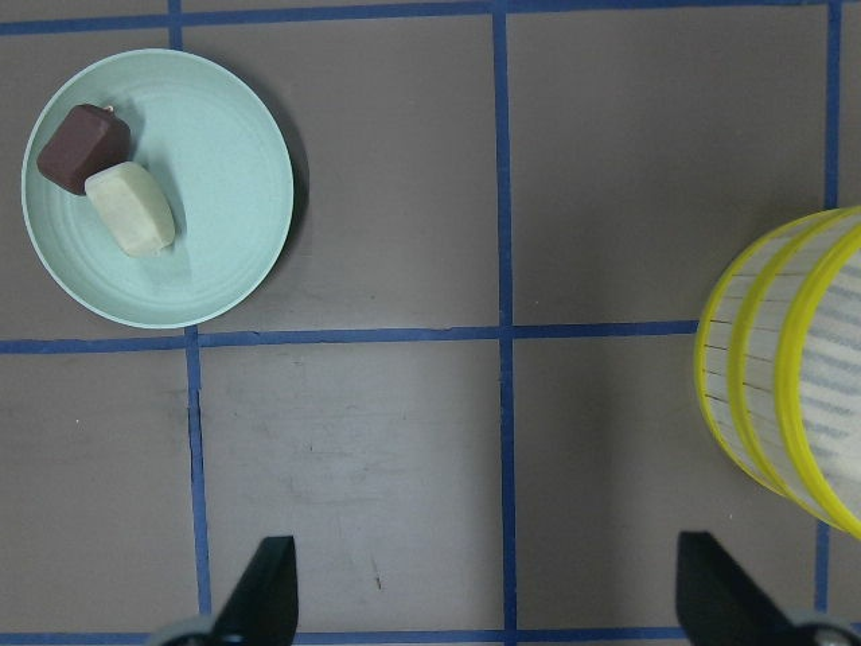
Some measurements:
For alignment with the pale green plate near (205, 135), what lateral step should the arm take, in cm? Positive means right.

-18.4

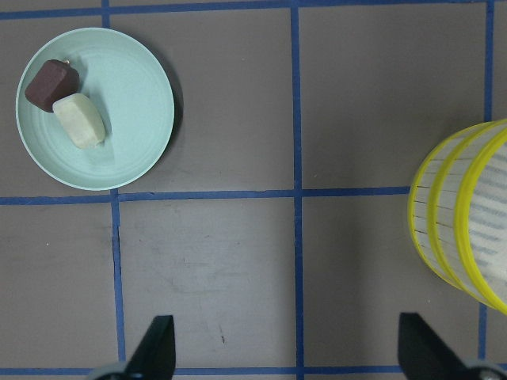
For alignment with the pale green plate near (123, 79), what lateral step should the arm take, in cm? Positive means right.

-18.2

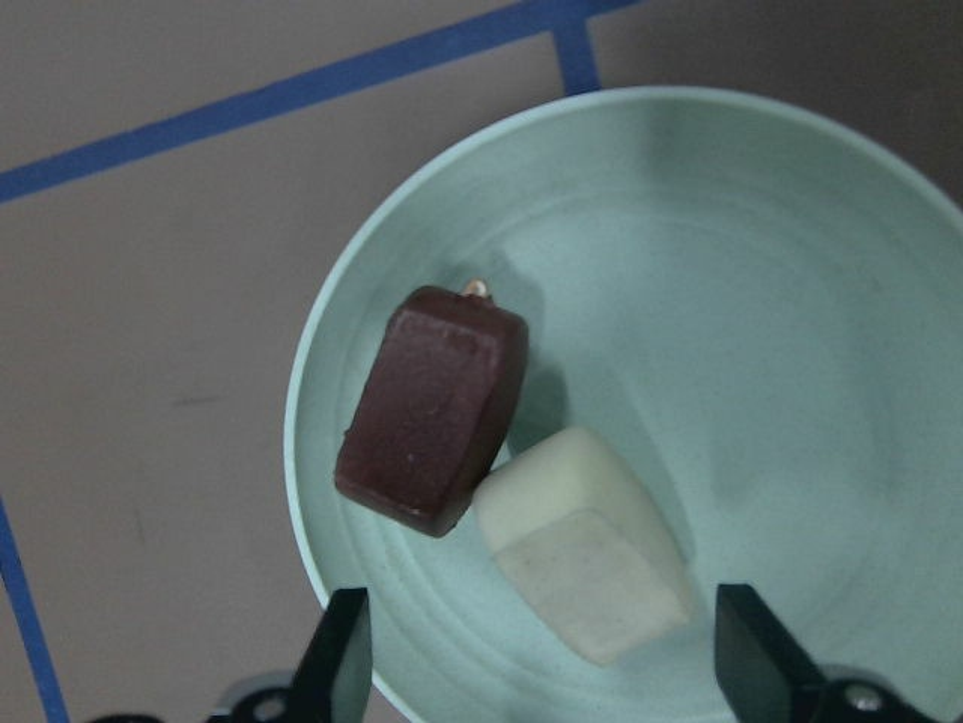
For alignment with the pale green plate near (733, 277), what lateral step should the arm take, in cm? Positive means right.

+5.6

